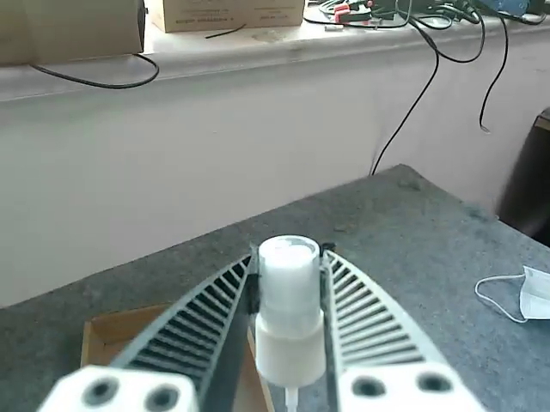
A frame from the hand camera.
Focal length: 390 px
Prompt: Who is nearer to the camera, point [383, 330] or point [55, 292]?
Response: Point [383, 330] sits closer.

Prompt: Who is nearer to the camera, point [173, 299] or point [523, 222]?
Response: Point [173, 299] sits closer.

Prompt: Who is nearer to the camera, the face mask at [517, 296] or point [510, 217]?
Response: The face mask at [517, 296] sits closer.

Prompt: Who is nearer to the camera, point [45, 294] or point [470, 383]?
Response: Point [470, 383] sits closer.

